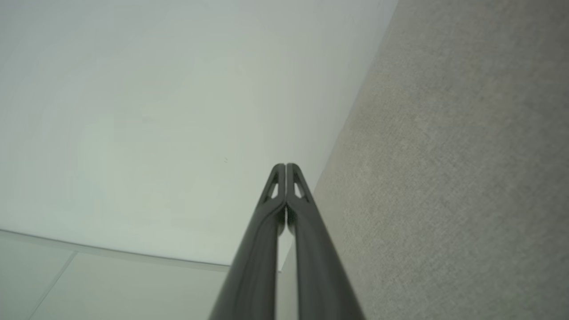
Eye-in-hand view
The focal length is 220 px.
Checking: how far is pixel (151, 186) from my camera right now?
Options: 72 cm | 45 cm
72 cm
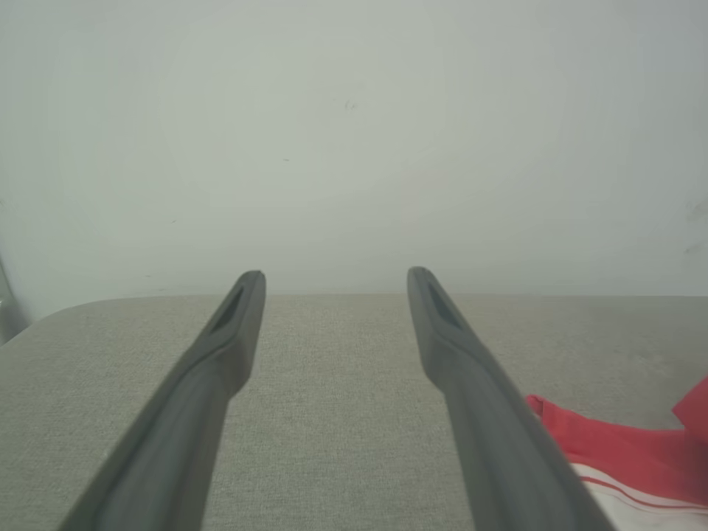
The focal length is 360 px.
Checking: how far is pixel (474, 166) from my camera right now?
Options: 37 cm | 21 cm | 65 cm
65 cm
